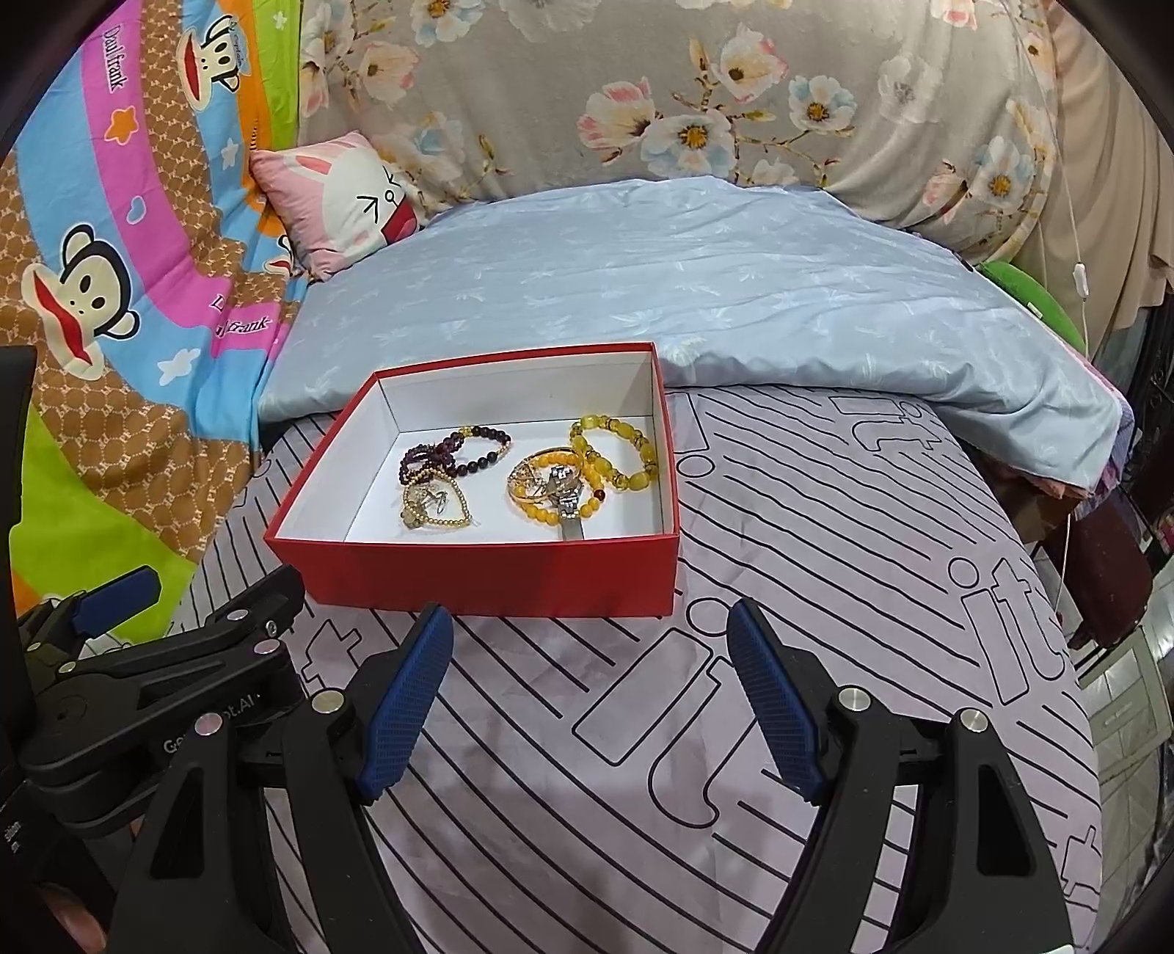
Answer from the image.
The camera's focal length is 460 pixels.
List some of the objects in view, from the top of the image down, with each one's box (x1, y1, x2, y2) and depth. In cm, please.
pink rabbit pillow: [250, 131, 418, 280], 66.5 cm
light blue blanket: [260, 178, 1120, 488], 46.9 cm
red box: [265, 343, 679, 617], 28.8 cm
yellow bead bracelet: [570, 415, 658, 491], 29.6 cm
gold bead bracelet: [401, 467, 472, 529], 31.2 cm

